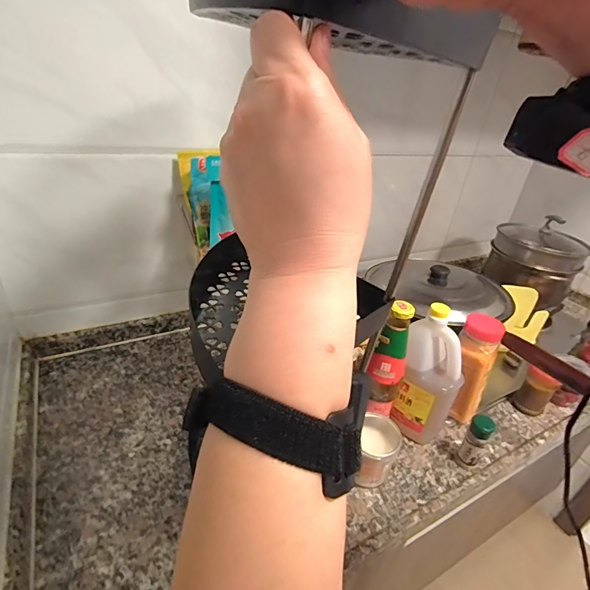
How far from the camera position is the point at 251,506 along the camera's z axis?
14.5 cm

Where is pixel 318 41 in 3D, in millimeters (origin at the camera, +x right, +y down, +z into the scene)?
(11, -119, 172)

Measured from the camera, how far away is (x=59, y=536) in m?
0.487

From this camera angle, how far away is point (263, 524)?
0.143m

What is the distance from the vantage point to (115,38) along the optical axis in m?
0.580

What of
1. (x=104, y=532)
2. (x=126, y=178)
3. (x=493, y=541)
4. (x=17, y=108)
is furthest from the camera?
(x=493, y=541)

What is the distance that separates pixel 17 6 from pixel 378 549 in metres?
0.919

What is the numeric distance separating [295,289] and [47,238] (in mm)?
687

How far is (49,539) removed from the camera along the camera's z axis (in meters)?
0.483

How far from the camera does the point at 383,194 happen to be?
40.31 inches

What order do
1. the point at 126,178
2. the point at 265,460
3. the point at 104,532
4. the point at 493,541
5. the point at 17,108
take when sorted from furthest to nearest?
1. the point at 493,541
2. the point at 126,178
3. the point at 17,108
4. the point at 104,532
5. the point at 265,460

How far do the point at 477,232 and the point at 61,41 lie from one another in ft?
4.193

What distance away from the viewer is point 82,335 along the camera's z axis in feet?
2.574

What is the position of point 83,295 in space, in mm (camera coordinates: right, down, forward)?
(-430, 2, 746)

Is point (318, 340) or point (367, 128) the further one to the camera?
point (367, 128)

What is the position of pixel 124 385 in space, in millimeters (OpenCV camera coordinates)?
(-336, 178, 723)

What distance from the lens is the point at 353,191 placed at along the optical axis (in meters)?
0.163

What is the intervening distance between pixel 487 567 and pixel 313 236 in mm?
1787

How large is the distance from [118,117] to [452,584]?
5.641 ft

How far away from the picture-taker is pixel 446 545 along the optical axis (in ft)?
3.951

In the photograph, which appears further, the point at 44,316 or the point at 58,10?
the point at 44,316

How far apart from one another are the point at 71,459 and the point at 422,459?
0.585 metres

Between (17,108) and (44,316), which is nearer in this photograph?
(17,108)
